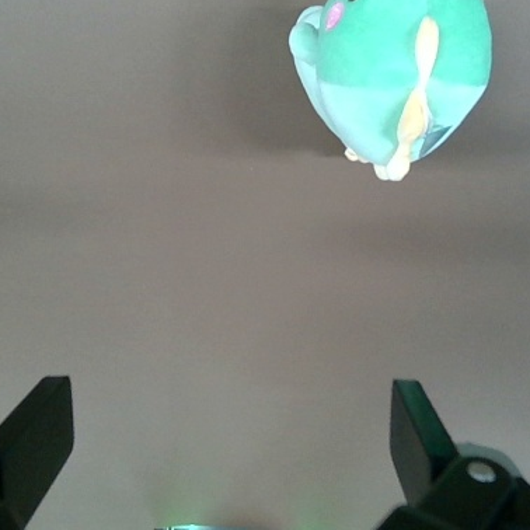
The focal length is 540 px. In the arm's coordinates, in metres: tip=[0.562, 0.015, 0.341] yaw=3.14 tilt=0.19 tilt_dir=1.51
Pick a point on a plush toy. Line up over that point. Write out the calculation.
Plush toy: at (391, 59)
Where the gripper would land: (260, 147)
Offset right in the picture: about 0.076 m
Offset up in the picture: about 0.087 m
Picture right, in the arm's axes = (cos(yaw), sin(yaw)) = (cos(3.14), sin(3.14)) = (-1.000, 0.002)
Picture up, in the arm's axes = (-sin(yaw), cos(yaw)) = (-0.002, -1.000)
Move = offset right * picture right + offset up * picture up = 0.076 * (-1.000, 0.002) + 0.087 * (-0.002, -1.000) = (-0.076, -0.087) m
New position = tip + move = (0.562, 0.015) + (-0.076, -0.087) = (0.486, -0.072) m
Distance to move = sqrt((-0.076)^2 + (-0.087)^2) = 0.116 m
Already lined up (within 0.02 m)? 0.116 >= 0.02, so no
